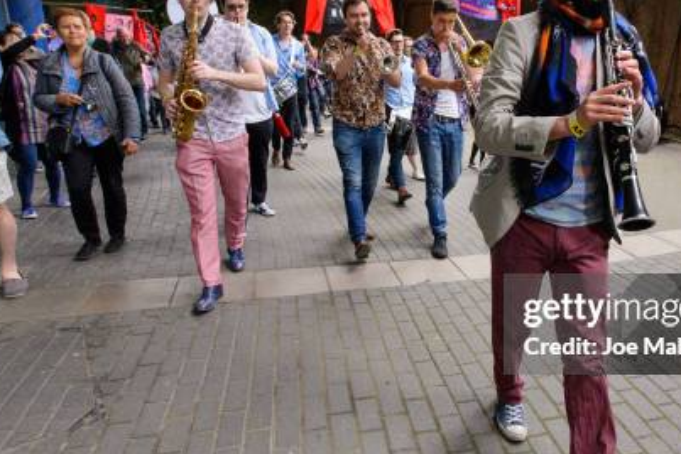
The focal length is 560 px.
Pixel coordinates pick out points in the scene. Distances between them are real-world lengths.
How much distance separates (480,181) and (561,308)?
58 centimetres

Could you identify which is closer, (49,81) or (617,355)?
(617,355)

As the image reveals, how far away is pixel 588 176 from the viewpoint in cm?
198

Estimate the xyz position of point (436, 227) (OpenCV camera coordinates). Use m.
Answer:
(0.86, 0.00, 4.88)

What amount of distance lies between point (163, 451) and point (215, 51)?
8.18 feet

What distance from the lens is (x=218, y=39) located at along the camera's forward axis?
3848 millimetres

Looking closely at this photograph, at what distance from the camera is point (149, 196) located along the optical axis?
292 inches

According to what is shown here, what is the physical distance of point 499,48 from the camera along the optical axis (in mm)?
1948

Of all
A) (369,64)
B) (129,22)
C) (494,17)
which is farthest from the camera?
(129,22)

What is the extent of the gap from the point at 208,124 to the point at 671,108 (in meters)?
10.9

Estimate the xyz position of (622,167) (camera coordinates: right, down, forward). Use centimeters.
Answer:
(97, -20, 180)

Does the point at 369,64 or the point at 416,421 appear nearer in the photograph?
the point at 416,421

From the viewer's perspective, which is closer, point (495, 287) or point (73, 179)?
point (495, 287)

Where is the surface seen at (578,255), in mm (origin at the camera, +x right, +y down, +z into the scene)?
(901, 109, 2012)

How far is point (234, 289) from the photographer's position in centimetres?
435

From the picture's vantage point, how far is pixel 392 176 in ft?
22.8

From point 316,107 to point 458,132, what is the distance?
7.48 meters

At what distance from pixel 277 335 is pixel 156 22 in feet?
57.5

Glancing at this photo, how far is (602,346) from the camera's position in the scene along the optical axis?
197 cm

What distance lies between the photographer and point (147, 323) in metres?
3.88

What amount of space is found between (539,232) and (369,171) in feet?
9.42

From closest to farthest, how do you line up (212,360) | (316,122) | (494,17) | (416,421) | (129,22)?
(416,421), (212,360), (494,17), (316,122), (129,22)

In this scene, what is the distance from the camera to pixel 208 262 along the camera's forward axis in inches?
157
